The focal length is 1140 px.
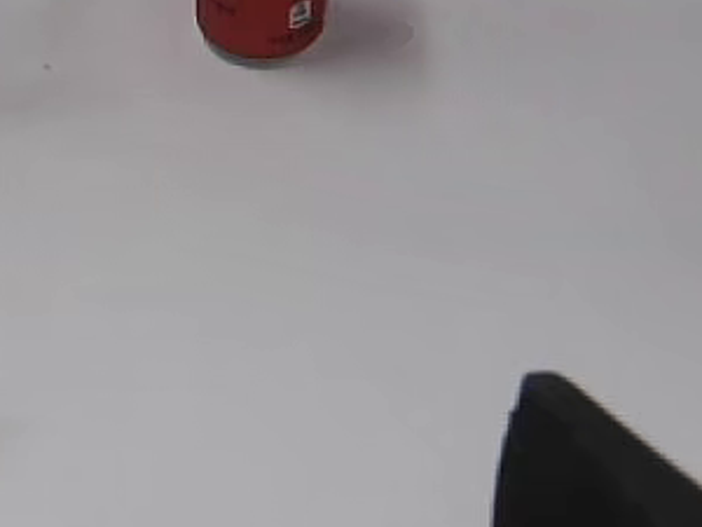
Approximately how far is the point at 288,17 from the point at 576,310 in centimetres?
16.0

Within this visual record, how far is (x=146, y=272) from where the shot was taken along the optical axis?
408mm

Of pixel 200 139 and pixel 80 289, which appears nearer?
pixel 80 289

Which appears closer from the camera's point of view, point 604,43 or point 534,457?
point 534,457

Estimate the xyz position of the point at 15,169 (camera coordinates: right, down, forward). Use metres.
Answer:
(-0.129, -0.036, 0.430)

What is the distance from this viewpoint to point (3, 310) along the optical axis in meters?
0.392

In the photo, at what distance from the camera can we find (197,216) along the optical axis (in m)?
0.426

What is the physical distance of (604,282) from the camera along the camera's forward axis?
427 mm

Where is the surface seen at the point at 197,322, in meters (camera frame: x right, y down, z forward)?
(-0.053, 0.020, 0.398)

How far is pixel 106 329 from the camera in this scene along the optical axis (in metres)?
0.392

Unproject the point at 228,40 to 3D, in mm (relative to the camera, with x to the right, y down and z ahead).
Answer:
(-51, -92, 469)

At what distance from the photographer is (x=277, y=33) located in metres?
0.463

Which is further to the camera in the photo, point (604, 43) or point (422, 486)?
point (604, 43)

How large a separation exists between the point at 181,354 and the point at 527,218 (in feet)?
0.470

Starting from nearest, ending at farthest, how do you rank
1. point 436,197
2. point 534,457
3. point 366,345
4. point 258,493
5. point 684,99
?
point 534,457 → point 258,493 → point 366,345 → point 436,197 → point 684,99

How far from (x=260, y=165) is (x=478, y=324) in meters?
0.105

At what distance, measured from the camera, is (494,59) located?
493 mm

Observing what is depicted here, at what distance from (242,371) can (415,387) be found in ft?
0.192

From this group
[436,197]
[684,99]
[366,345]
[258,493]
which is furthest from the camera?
[684,99]

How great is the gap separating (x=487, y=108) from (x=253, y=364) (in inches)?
6.17

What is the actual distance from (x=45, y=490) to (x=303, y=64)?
213 mm

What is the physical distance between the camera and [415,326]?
40.7cm

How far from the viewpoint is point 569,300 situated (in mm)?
421
